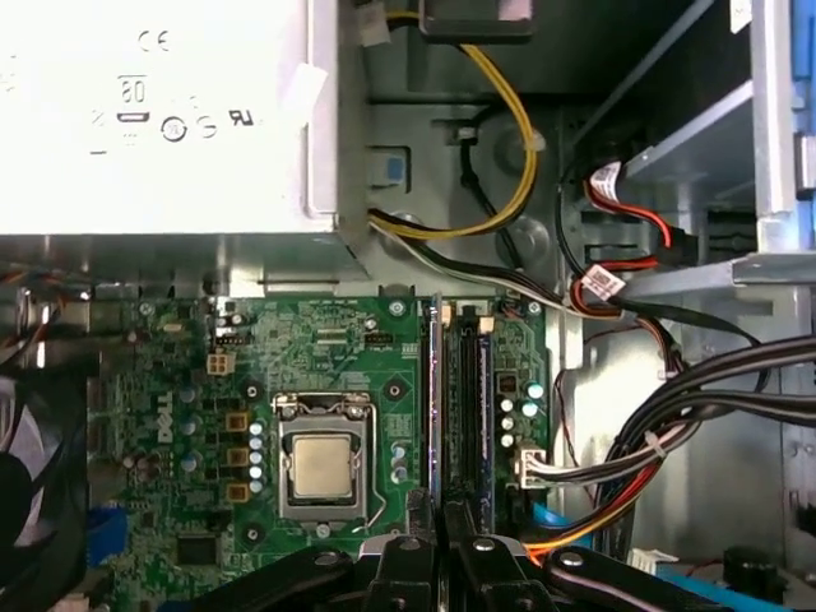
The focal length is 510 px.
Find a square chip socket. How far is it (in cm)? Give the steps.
Location: (327, 434)
Edges: (324, 393), (324, 522)
Apparent size = 522 - 393 = 129 px
Real size ~ 6.6 cm
Depth = focal length * real size / apparent size = 510 * 6.6 / 129 = 26.1 cm
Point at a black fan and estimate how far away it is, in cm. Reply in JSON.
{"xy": [43, 506], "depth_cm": 20.2}
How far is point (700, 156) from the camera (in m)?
0.183
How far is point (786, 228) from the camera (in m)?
0.124
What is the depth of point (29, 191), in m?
0.127
